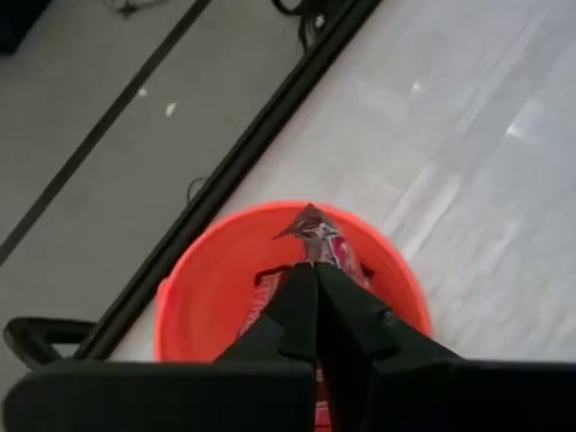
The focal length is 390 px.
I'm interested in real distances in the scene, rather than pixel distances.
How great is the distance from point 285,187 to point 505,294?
0.633 ft

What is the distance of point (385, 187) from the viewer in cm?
32.8

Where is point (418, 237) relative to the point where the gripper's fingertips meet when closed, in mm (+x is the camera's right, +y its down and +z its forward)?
(95, -4, 200)

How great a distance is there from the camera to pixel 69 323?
1.315ft

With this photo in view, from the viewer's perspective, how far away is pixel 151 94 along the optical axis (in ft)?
4.996

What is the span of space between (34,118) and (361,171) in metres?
1.799

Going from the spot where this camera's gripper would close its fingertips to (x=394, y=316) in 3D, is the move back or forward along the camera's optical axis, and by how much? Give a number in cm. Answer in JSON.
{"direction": "back", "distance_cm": 3.5}

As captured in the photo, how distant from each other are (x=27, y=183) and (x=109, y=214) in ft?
1.503

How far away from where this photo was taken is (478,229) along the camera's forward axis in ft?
0.984

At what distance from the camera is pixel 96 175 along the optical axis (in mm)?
1469

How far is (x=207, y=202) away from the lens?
352 mm

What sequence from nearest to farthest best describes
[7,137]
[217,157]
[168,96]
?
[217,157], [168,96], [7,137]

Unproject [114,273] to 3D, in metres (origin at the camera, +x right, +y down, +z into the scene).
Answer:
(-0.595, 0.195, 1.313)

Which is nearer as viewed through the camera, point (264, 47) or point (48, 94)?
point (264, 47)

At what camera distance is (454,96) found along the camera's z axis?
1.101 feet

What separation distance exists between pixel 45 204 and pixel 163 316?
60.95 inches

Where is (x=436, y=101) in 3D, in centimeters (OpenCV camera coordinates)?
(12.8, -9.9, 33.8)

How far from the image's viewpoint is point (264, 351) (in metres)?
0.061

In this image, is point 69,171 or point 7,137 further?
point 7,137

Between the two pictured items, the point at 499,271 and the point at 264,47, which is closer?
the point at 499,271

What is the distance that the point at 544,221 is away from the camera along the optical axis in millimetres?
290

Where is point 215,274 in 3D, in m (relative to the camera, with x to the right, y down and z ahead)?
(-0.046, 0.037, 0.247)

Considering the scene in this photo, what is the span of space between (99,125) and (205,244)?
5.087ft

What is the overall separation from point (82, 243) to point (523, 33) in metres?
1.437

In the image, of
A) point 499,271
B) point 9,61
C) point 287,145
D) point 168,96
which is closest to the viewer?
point 499,271

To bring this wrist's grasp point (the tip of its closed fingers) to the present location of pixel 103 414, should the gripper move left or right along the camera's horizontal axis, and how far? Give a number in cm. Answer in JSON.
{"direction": "left", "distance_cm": 2.5}

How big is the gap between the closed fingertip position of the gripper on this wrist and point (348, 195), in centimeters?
23.2
